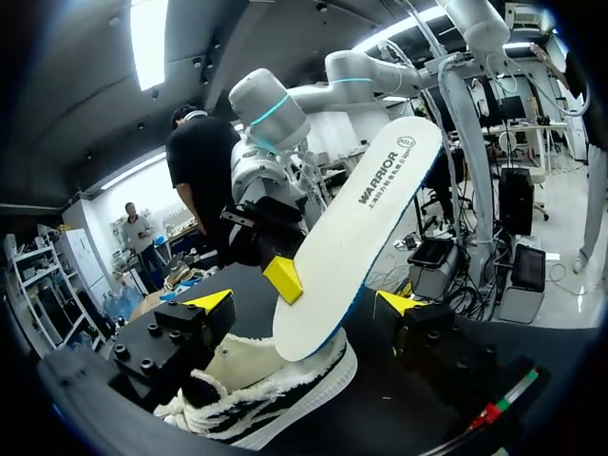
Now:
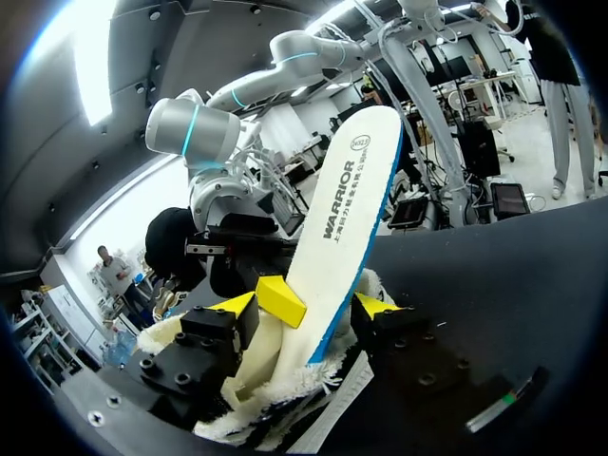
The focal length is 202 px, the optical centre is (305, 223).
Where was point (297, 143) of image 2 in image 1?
[344, 148]
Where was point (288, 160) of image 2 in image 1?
[332, 162]
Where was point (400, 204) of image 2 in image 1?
[426, 240]
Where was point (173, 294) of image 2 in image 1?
[189, 269]
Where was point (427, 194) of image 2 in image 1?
[454, 237]
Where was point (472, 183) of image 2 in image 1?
[500, 238]
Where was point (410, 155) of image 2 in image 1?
[449, 188]
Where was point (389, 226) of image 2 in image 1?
[408, 260]
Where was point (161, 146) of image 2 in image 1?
moved
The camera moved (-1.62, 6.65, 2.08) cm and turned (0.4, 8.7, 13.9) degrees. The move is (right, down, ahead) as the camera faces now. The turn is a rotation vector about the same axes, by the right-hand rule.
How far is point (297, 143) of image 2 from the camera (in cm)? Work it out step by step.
In image 1: (344, 148)
Lens distortion: small
Corrected for the turn = (344, 148) rotated by (-0.4, -8.7, -13.9) degrees = (294, 147)
Disparity in y = 147 - 143 = 4 px, too small to triangulate
Depth ≈ 540.0 cm
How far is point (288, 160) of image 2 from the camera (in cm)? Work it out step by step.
In image 1: (332, 162)
Lens distortion: small
Corrected for the turn = (332, 162) rotated by (-0.4, -8.7, -13.9) degrees = (286, 163)
Disparity in y = 163 - 160 = 3 px, too small to triangulate
Depth ≈ 523.1 cm
